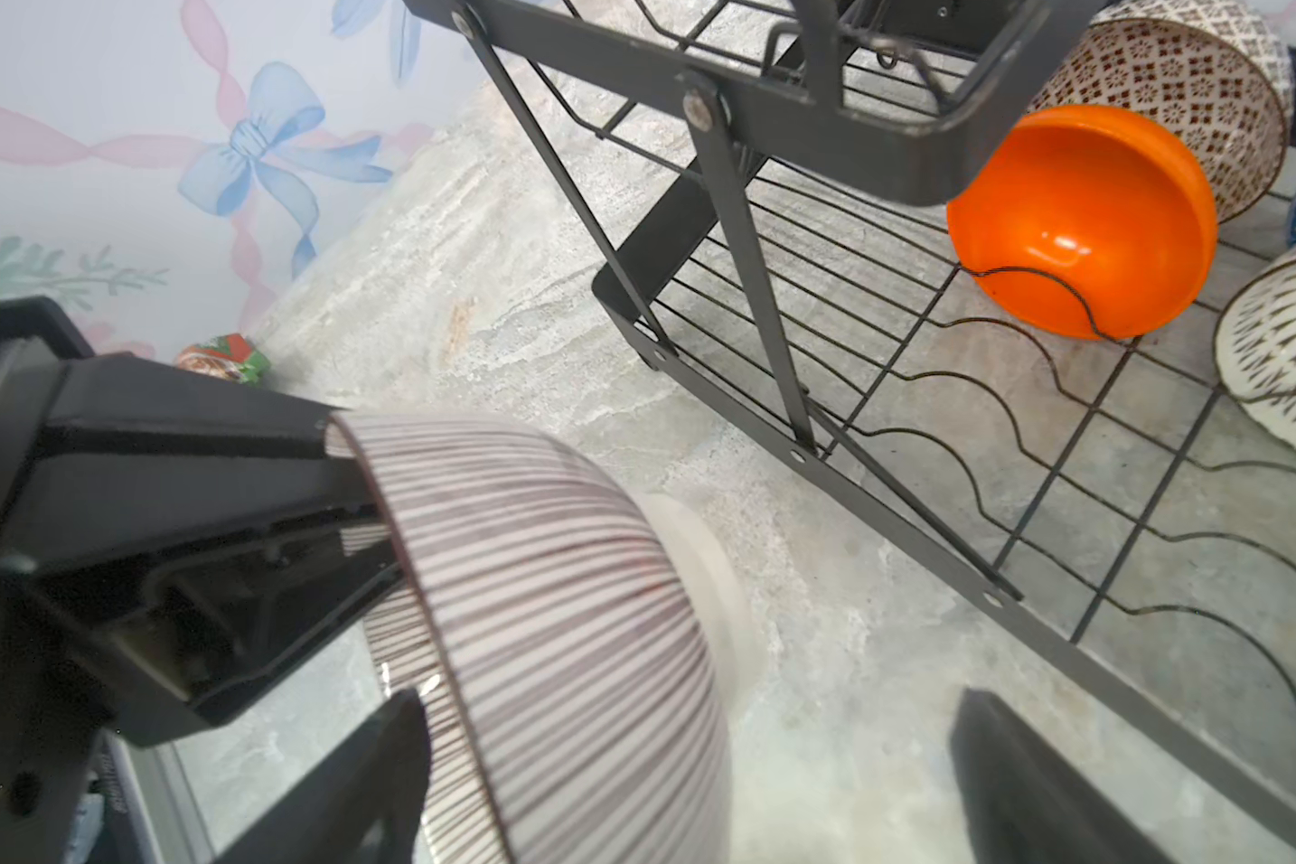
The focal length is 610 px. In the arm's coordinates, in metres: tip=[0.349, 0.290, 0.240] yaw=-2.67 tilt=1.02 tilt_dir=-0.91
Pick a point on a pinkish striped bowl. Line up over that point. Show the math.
Pinkish striped bowl: pixel (558, 632)
Spot straight below the gripper: (685, 724)
Offset right in the image ≈ -0.007 m
Offset up in the image ≈ 0.009 m
Image right, in the arm's axes = (cos(yaw), sin(yaw)) = (cos(-2.67), sin(-2.67)) = (-0.891, -0.454)
Image up, in the arm's axes = (-sin(yaw), cos(yaw)) = (0.454, -0.891)
Move = offset right × image right + offset up × image up = -0.007 × (-0.891, -0.454) + 0.009 × (0.454, -0.891) = (0.010, -0.005) m
New position = tip + move = (0.349, 0.290) + (0.010, -0.005) = (0.359, 0.285) m
Length of the move = √(0.010² + (-0.005)²) = 0.011 m
Lined up to begin with (within 0.02 m)? 0.011 < 0.02, so yes
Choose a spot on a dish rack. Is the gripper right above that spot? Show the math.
Dish rack: pixel (808, 108)
Spot straight below the gripper: (685, 724)
Offset right in the image ≈ 0.032 m
Offset up in the image ≈ 0.091 m
Image right, in the arm's axes = (cos(yaw), sin(yaw)) = (cos(-2.67), sin(-2.67)) = (-0.891, -0.454)
Image up, in the arm's axes = (-sin(yaw), cos(yaw)) = (0.454, -0.891)
Move = offset right × image right + offset up × image up = 0.032 × (-0.891, -0.454) + 0.091 × (0.454, -0.891) = (0.013, -0.096) m
New position = tip + move = (0.349, 0.290) + (0.013, -0.096) = (0.362, 0.194) m
Length of the move = √(0.013² + (-0.096)²) = 0.097 m
Lined up (within 0.02 m)? 0.097 ≥ 0.02, so no
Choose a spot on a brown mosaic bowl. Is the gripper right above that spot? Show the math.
Brown mosaic bowl: pixel (1187, 79)
Spot straight below the gripper: (685, 724)
Offset right in the image ≈ 0.185 m
Offset up in the image ≈ 0.219 m
Image right, in the arm's axes = (cos(yaw), sin(yaw)) = (cos(-2.67), sin(-2.67)) = (-0.891, -0.454)
Image up, in the arm's axes = (-sin(yaw), cos(yaw)) = (0.454, -0.891)
Move = offset right × image right + offset up × image up = 0.185 × (-0.891, -0.454) + 0.219 × (0.454, -0.891) = (-0.065, -0.279) m
New position = tip + move = (0.349, 0.290) + (-0.065, -0.279) = (0.284, 0.011) m
Length of the move = √((-0.065)² + (-0.279)²) = 0.286 m
Lined up (within 0.02 m)? 0.286 ≥ 0.02, so no
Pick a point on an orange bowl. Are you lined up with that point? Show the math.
Orange bowl: pixel (1080, 248)
Spot straight below the gripper: (685, 724)
Offset right in the image ≈ 0.154 m
Offset up in the image ≈ 0.198 m
Image right, in the arm's axes = (cos(yaw), sin(yaw)) = (cos(-2.67), sin(-2.67)) = (-0.891, -0.454)
Image up, in the arm's axes = (-sin(yaw), cos(yaw)) = (0.454, -0.891)
Move = offset right × image right + offset up × image up = 0.154 × (-0.891, -0.454) + 0.198 × (0.454, -0.891) = (-0.047, -0.246) m
New position = tip + move = (0.349, 0.290) + (-0.047, -0.246) = (0.302, 0.044) m
Length of the move = √((-0.047)² + (-0.246)²) = 0.250 m
Lined up (within 0.02 m)? 0.250 ≥ 0.02, so no
